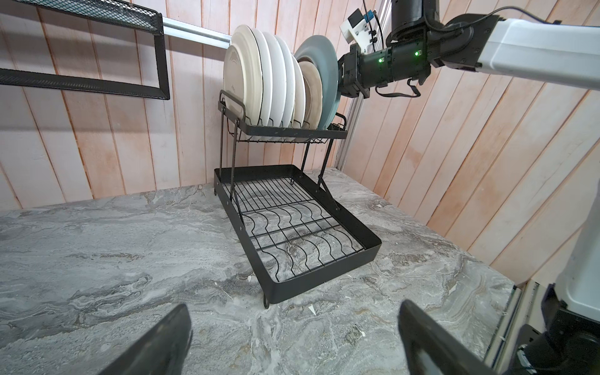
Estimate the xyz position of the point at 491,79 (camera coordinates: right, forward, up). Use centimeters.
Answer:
(56.9, 60.4, 30.7)

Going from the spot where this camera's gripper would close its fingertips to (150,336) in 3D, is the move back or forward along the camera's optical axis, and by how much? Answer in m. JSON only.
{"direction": "back", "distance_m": 0.021}

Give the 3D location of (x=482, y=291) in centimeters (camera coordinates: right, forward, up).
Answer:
(46.1, 51.3, -22.3)

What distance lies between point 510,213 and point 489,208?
0.152 feet

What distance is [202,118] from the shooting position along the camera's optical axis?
61.5 cm

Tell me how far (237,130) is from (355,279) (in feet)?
1.296

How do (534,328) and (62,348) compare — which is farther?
(534,328)

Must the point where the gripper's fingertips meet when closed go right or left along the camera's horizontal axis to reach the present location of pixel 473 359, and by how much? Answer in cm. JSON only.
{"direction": "right", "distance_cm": 5.4}

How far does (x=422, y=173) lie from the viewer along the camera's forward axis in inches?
30.51

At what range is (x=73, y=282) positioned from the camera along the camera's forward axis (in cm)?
34.6

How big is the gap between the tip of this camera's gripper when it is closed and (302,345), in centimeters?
29.9

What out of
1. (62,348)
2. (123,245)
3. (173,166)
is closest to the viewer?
(62,348)

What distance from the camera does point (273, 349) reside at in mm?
323

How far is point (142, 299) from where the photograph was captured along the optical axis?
0.345 meters

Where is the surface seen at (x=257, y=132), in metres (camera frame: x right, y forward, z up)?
(-0.069, 0.393, 0.107)

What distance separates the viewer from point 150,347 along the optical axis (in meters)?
0.069

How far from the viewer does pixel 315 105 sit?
0.446 m

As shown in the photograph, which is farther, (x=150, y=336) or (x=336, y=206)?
(x=336, y=206)

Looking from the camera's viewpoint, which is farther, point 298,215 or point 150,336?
point 298,215

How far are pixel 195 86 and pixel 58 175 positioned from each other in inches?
14.55

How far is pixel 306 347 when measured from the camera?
334mm

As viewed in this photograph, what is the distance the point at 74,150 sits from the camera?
481mm

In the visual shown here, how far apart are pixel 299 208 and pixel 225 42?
45.2 cm

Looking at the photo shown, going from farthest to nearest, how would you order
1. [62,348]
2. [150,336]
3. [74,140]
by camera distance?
[74,140] → [62,348] → [150,336]

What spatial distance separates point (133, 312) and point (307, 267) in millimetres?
300

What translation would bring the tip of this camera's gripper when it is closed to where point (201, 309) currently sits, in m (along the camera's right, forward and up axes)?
(-0.152, 0.256, -0.130)

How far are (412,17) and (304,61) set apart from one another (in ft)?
0.703
